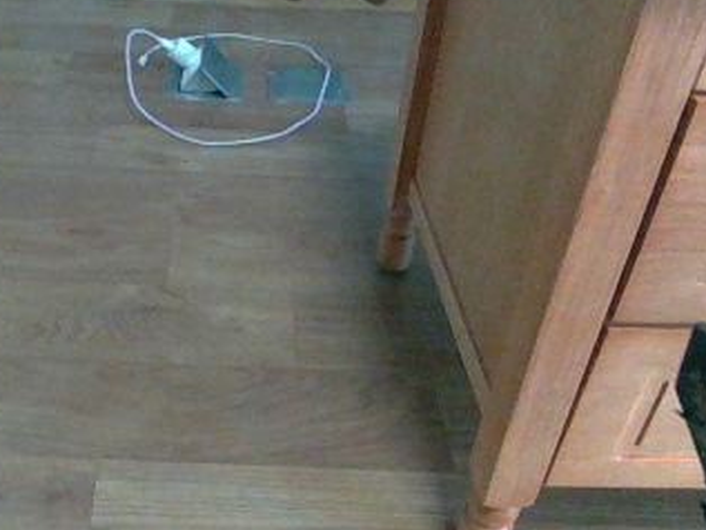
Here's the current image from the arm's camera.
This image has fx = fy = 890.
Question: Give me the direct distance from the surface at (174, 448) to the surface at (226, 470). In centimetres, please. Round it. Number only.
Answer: 5

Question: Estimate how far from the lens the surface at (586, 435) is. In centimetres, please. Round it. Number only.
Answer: 62

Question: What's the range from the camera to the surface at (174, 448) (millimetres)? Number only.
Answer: 771

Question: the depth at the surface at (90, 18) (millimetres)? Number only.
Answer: 1457

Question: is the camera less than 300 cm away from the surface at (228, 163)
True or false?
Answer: true

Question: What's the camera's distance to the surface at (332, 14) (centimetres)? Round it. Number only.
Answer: 158

